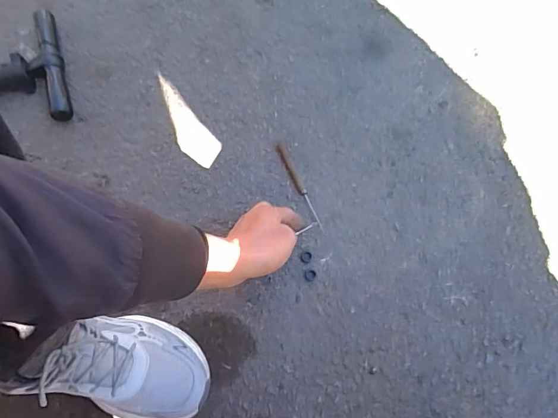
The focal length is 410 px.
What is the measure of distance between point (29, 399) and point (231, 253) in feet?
1.180

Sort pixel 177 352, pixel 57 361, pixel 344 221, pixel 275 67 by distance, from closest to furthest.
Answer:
1. pixel 57 361
2. pixel 177 352
3. pixel 344 221
4. pixel 275 67

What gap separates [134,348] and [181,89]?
404 millimetres

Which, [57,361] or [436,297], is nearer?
[57,361]

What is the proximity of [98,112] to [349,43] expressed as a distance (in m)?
0.420

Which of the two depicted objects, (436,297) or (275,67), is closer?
(436,297)

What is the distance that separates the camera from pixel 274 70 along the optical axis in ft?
2.183

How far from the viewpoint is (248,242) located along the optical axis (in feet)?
1.392

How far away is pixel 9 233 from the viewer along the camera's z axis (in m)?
0.216

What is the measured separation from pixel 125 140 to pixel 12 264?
1.474 ft

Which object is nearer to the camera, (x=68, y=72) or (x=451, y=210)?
(x=451, y=210)

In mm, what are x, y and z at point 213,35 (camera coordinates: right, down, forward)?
(-110, -293, 694)

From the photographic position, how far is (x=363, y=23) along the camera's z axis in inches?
27.26

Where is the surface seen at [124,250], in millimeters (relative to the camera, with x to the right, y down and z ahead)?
(-108, 29, 287)

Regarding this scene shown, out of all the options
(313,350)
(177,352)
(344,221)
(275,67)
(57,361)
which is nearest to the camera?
(57,361)

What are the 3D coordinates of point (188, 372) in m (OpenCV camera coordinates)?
(-0.102, 0.185, 0.463)

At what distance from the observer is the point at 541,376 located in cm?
50.9

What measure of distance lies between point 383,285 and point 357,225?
9.0cm

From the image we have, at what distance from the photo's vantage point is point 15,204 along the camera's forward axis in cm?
21.9

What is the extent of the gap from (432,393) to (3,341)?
475 mm

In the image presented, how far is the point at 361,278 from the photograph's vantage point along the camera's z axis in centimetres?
55.9

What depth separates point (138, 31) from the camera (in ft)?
2.264

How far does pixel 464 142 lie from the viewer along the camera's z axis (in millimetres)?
615
